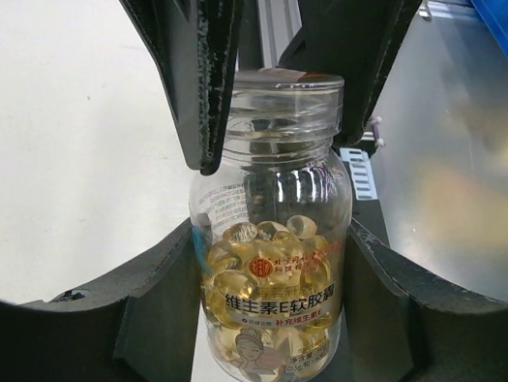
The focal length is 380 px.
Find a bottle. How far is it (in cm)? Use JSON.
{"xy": [270, 217], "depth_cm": 10.6}
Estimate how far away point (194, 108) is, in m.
0.087
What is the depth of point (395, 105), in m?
0.551
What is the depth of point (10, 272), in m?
0.346
